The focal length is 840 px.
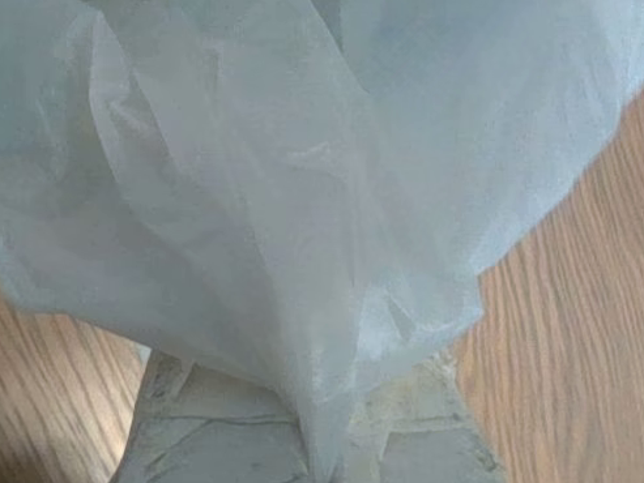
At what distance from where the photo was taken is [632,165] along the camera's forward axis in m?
0.594

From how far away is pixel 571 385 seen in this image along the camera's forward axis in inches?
24.41

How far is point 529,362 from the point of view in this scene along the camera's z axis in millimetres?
602

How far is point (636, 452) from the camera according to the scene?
660mm

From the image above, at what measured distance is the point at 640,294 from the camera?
2.043 feet

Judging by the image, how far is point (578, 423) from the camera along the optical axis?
63.1 cm
